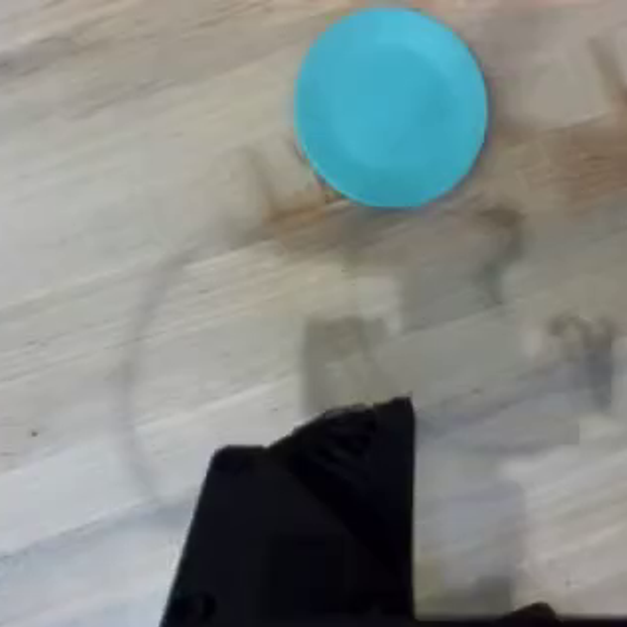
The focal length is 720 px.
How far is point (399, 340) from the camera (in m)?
0.45
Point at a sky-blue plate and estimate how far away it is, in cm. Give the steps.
Position in the image: (391, 88)
Opposite edges: (296, 109), (487, 109)
Apparent span = 487 − 296 = 191 px
True span ≈ 11.3 cm
Depth = focal length × true span / apparent span = 720 × 11.3 / 191 = 42.6 cm
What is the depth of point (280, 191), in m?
0.44
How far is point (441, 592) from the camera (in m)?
0.47
